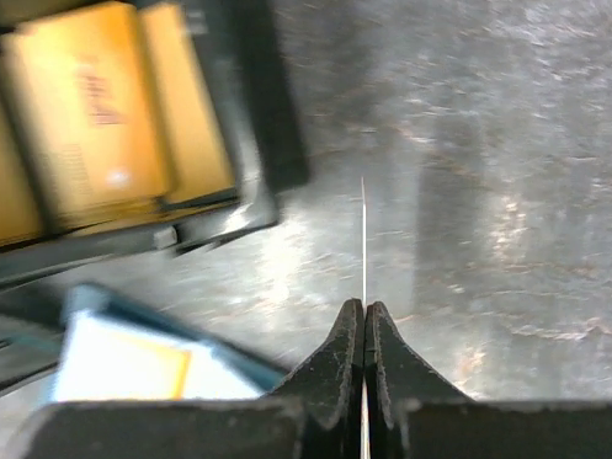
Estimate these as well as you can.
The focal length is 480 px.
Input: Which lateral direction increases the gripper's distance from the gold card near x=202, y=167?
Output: right
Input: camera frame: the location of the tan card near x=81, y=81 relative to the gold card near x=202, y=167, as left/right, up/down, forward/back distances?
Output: 0.054 meters to the left, 0.039 meters up, 0.007 meters back
